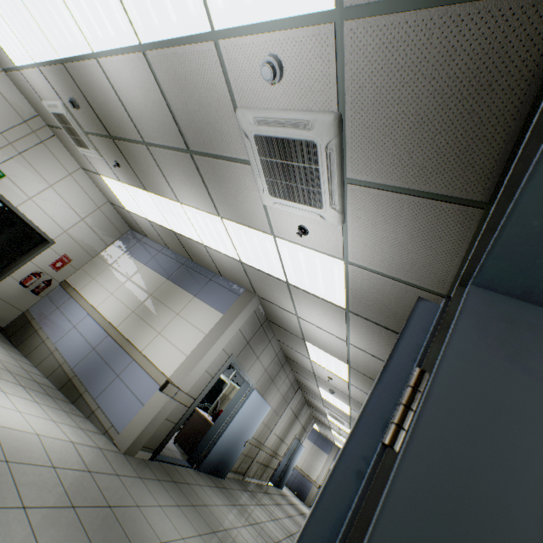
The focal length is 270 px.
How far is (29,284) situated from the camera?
6.46 metres

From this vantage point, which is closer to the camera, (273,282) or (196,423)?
(273,282)

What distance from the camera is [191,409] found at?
199 inches

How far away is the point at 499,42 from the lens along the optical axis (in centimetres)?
119

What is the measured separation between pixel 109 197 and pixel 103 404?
4.97m

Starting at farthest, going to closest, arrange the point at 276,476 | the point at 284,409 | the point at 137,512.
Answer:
the point at 276,476
the point at 284,409
the point at 137,512

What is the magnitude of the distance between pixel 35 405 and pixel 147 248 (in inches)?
172

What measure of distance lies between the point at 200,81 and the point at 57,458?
404cm

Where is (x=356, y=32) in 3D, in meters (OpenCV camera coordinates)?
(0.46, -1.29, 1.46)

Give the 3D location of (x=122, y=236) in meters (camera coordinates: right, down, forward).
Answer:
(-4.37, -1.03, 7.97)

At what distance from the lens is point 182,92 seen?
2.60m

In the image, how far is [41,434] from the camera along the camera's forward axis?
9.96 ft

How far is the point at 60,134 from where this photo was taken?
5738 mm

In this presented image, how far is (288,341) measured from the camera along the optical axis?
21.1 ft

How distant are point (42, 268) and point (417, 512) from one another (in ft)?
28.3

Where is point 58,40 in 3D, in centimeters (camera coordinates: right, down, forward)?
(-254, -277, 325)

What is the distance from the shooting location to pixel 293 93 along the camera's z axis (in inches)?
76.1

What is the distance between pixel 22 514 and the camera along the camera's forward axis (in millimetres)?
2039

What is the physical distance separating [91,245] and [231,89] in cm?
695

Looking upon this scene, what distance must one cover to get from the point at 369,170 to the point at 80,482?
13.4 ft

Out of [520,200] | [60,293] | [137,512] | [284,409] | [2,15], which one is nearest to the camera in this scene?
[520,200]

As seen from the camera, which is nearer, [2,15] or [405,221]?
[405,221]

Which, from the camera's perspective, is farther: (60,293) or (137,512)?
(60,293)
